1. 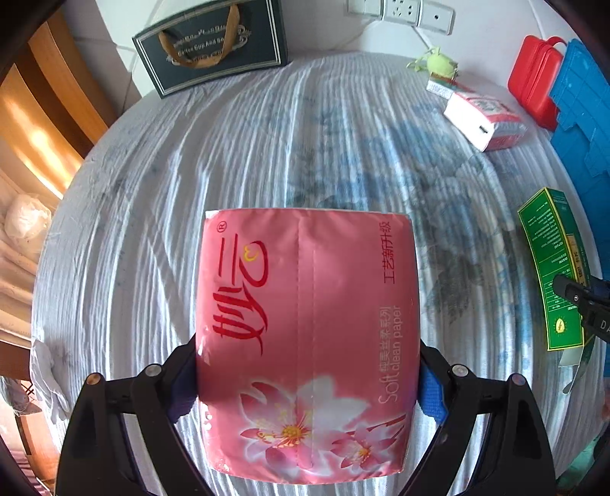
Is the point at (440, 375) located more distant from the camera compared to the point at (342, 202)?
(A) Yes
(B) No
B
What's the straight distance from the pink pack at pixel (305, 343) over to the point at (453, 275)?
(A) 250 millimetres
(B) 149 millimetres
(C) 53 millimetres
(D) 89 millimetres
B
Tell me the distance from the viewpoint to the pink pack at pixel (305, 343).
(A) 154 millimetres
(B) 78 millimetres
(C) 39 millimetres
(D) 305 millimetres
B
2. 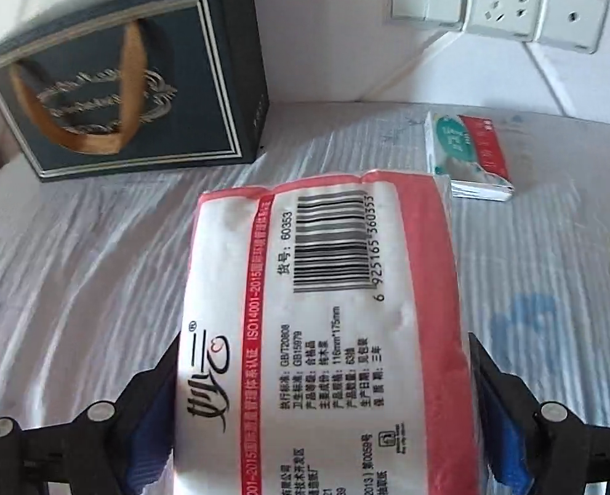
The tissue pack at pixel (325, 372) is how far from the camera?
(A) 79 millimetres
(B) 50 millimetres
A
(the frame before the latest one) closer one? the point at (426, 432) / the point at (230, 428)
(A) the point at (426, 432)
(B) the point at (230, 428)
B
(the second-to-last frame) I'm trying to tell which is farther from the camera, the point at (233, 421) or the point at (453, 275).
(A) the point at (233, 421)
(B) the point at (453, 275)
B
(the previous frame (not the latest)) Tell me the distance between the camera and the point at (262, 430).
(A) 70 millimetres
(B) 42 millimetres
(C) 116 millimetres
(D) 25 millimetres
A
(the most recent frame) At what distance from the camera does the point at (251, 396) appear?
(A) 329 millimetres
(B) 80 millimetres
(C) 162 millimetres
B
